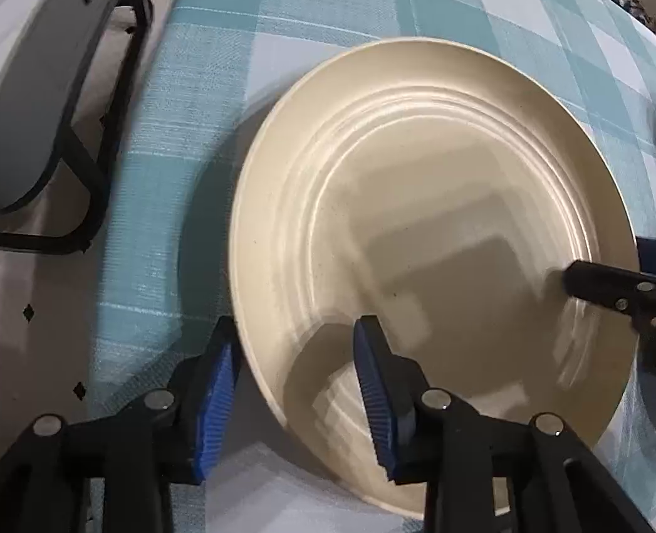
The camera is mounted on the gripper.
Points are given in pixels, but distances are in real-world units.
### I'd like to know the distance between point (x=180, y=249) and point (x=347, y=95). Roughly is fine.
89 millimeters.

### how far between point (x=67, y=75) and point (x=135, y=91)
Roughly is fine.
273 millimeters.

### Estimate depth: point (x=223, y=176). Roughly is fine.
140 millimeters.

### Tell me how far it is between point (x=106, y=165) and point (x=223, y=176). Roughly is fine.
513 millimeters.

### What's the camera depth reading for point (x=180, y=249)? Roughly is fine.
130 millimeters.

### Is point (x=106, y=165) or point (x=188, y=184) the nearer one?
Point (x=188, y=184).

